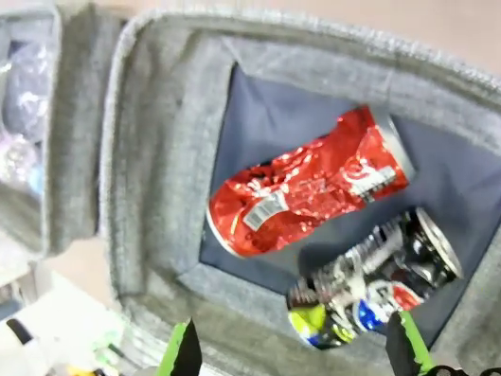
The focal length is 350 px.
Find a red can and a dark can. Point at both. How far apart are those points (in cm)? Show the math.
Red can: pixel (308, 185), depth ≈ 19.4 cm
Dark can: pixel (374, 278), depth ≈ 20.0 cm
Offset in the image plane ≈ 6.7 cm
Depth offset = 20.0 - 19.4 = 0.6 cm
Total distance = √(offset in the image plane² + depth offset²) = √(6.7² + 0.6²) = 6.7 cm
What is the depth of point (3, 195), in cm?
32.5
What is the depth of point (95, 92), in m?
0.230
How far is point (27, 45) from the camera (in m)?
0.283
